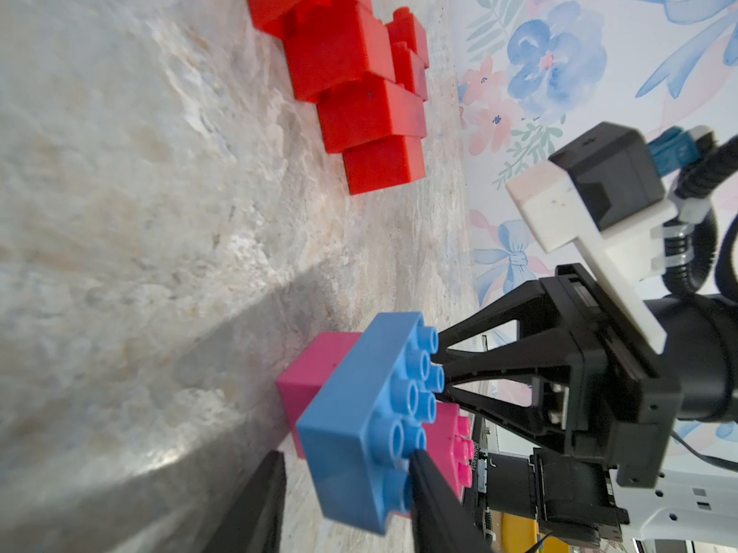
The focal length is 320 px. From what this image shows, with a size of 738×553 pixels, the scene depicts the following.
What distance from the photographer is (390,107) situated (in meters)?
0.128

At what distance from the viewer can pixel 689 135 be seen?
0.130m

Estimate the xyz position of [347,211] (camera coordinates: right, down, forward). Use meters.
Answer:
(-0.011, -0.029, 0.156)

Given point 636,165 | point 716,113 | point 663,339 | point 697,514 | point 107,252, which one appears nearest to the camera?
point 107,252

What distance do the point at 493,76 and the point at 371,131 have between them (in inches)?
21.37

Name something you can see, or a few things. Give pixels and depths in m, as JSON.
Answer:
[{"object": "pink brick", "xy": [317, 369], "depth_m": 0.107}]

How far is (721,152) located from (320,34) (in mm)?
150

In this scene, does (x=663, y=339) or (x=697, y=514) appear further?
(x=697, y=514)

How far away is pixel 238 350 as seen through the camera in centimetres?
9.1

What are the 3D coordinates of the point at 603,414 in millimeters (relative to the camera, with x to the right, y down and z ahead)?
(106, 59, 155)

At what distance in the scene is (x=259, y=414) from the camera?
9.6 centimetres

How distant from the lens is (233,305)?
0.090 metres

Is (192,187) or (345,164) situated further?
(345,164)

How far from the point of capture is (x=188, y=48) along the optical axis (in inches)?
3.25

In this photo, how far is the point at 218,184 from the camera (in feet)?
0.289

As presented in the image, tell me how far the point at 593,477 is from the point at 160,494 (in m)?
0.441

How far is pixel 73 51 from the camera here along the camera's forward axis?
0.193 ft
